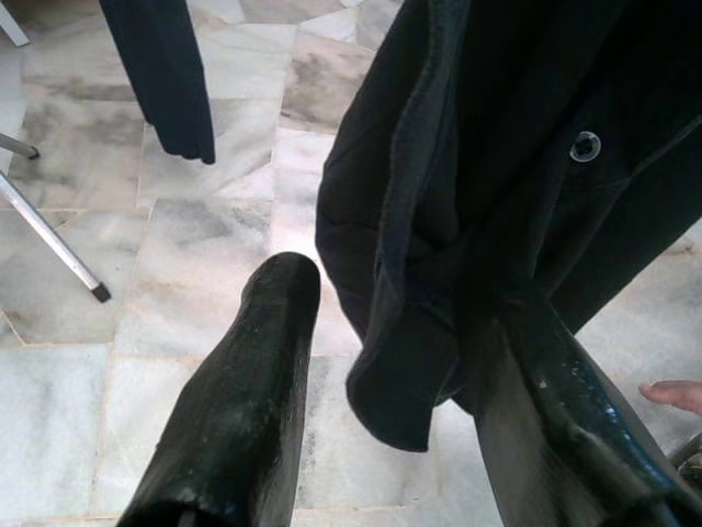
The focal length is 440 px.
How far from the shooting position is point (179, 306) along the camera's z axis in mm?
835

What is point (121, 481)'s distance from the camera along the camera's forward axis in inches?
27.55

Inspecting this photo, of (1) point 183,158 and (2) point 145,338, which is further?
(1) point 183,158

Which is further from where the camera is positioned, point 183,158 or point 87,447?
point 183,158

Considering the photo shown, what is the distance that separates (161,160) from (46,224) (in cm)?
30.8

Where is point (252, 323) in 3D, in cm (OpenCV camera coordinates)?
(-1.6, 0.9, 6.9)

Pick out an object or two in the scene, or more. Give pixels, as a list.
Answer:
- hem [407, 328]

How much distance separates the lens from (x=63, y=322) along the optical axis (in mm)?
823

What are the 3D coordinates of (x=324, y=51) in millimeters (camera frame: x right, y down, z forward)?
(-80, -575, 1172)

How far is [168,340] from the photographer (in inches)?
31.70

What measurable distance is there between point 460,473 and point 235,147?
812 millimetres

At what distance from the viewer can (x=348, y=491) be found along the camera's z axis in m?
0.688

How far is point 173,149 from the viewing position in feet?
3.170

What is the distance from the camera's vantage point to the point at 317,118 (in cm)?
105.6

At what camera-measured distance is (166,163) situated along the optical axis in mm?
1000

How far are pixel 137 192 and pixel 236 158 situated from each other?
226mm

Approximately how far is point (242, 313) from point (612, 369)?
88.0 cm

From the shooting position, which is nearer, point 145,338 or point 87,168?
point 145,338
